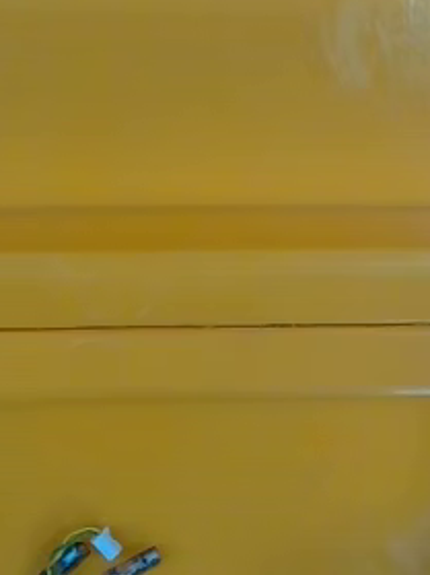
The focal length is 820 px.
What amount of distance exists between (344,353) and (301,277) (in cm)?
1.8

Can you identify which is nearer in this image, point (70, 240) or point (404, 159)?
point (70, 240)

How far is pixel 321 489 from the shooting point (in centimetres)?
23.8

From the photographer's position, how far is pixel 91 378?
160 mm

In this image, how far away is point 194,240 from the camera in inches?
8.33

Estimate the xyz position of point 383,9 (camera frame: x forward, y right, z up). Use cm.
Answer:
(22.1, 4.2, 6.9)

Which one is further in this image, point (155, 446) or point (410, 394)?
point (155, 446)

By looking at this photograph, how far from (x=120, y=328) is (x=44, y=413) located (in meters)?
0.076

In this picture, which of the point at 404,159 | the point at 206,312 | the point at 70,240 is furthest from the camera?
the point at 404,159

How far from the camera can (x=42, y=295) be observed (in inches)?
6.17

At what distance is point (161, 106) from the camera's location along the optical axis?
217 mm

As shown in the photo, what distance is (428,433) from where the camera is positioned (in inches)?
9.44

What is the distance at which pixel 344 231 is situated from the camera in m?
0.220

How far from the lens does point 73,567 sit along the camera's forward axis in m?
0.231

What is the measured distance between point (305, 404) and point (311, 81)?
8.7cm

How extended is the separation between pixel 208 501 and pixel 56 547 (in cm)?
4.7

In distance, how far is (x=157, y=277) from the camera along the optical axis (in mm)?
159

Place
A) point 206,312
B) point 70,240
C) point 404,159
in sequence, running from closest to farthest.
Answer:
point 206,312 < point 70,240 < point 404,159

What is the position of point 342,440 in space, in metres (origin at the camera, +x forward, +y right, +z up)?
(0.237, 0.036, -0.044)

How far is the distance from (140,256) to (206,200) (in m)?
0.066

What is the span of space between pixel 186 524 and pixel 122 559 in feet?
0.072

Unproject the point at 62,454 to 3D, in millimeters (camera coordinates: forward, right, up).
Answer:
(227, -44, -48)
